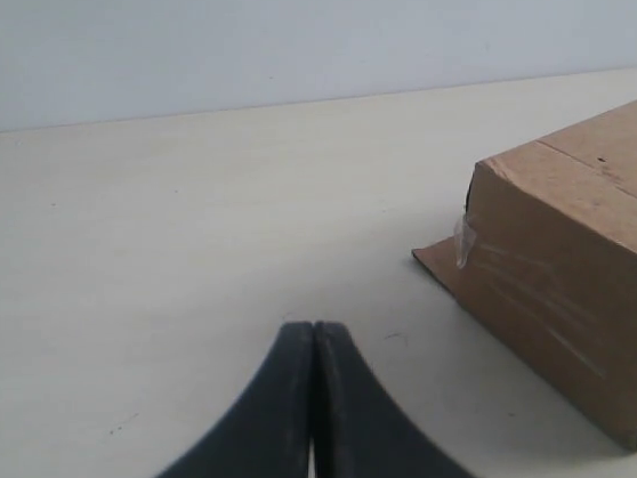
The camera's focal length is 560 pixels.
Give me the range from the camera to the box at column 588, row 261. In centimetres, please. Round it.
26 centimetres.
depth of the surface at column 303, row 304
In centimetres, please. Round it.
37 centimetres.
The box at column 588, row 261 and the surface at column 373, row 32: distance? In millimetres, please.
411 millimetres.
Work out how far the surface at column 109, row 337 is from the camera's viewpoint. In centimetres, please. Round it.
36 centimetres.
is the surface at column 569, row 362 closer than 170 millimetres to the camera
No.
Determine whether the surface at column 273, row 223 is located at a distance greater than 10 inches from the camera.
Yes.
